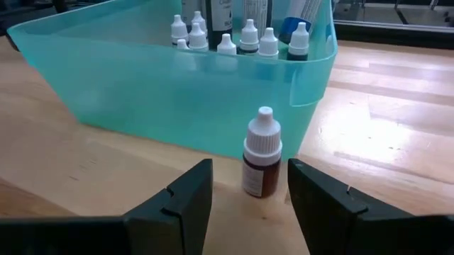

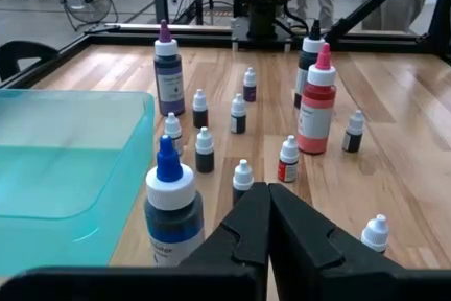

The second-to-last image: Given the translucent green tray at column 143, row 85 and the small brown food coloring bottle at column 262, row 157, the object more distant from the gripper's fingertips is the translucent green tray.
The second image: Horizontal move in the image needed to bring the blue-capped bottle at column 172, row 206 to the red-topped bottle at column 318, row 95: right.
